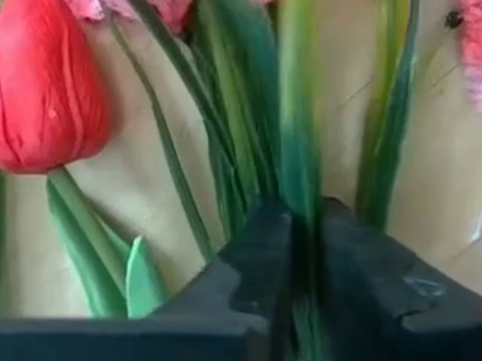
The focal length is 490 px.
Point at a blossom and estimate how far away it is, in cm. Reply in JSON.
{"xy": [33, 91], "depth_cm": 10.0}
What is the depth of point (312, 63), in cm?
10.4
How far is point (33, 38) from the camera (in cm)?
10.1
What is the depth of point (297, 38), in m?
0.100
